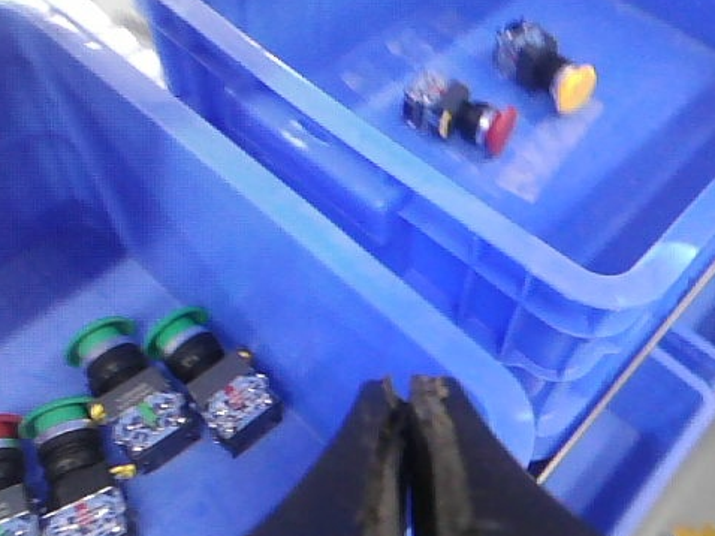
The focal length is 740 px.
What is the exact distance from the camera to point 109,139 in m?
0.358

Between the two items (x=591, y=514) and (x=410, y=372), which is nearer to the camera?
(x=410, y=372)

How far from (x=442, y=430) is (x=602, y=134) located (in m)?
0.506

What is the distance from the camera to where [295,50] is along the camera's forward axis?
52.2 centimetres

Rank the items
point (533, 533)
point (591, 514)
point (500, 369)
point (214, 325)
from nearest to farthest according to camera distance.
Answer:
1. point (533, 533)
2. point (500, 369)
3. point (214, 325)
4. point (591, 514)

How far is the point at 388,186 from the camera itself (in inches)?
12.36

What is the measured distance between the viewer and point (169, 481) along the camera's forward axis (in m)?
0.380

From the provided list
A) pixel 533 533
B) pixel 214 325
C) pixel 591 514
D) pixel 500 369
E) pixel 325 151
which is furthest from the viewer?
pixel 591 514

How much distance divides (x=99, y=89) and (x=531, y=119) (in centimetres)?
33.6

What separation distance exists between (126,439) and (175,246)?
0.097 metres

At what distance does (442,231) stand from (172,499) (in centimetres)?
19.3

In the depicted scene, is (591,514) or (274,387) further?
(591,514)

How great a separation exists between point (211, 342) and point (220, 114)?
0.120 m

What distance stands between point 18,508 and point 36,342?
0.104 metres

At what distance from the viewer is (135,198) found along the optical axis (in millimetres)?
384

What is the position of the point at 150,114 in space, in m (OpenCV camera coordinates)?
(-0.085, -0.063, 0.311)

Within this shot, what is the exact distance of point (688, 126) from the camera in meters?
0.562

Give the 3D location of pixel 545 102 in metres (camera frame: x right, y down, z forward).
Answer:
(0.146, -0.129, 0.567)

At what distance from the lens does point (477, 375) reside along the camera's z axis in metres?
0.248

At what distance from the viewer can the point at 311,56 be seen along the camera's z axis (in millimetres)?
541

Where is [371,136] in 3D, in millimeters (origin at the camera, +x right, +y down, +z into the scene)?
(6, -55, 311)

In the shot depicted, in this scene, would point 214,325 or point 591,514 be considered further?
point 591,514

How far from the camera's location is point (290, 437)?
0.393 meters
